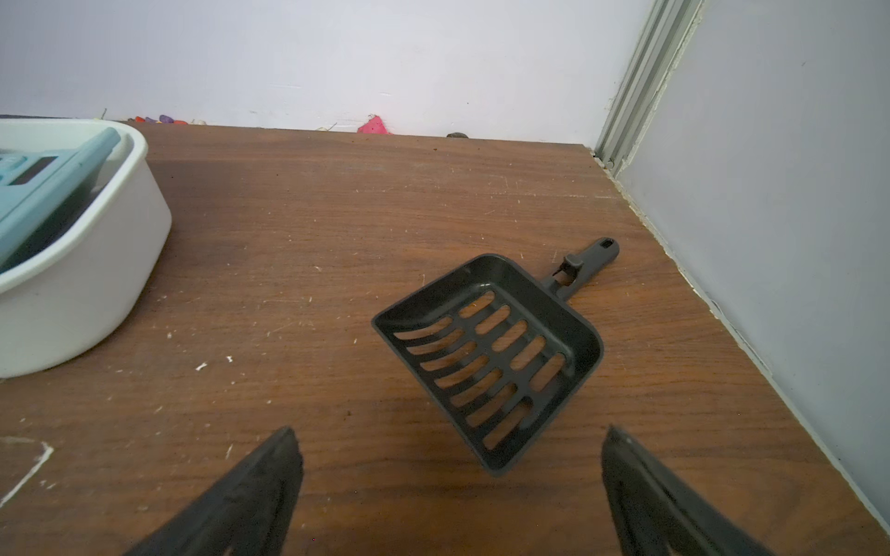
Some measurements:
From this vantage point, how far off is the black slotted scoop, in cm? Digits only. 21.2
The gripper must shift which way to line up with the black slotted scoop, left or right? right
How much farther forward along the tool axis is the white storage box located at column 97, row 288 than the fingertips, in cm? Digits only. 8.2
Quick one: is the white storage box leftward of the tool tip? yes
